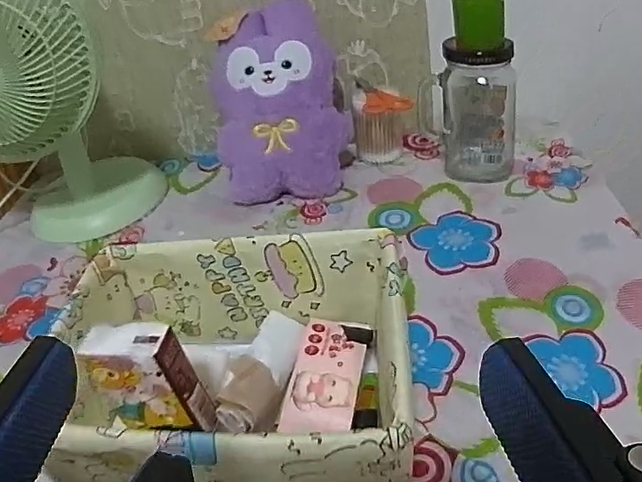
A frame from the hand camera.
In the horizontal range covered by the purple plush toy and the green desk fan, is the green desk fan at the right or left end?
Left
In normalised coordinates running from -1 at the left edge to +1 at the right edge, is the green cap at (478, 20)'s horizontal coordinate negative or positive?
Positive
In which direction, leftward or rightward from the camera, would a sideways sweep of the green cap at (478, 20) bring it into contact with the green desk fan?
Leftward
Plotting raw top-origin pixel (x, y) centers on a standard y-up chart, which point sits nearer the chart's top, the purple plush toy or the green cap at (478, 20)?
The purple plush toy
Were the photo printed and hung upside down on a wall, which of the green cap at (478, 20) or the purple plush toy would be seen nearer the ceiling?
The purple plush toy
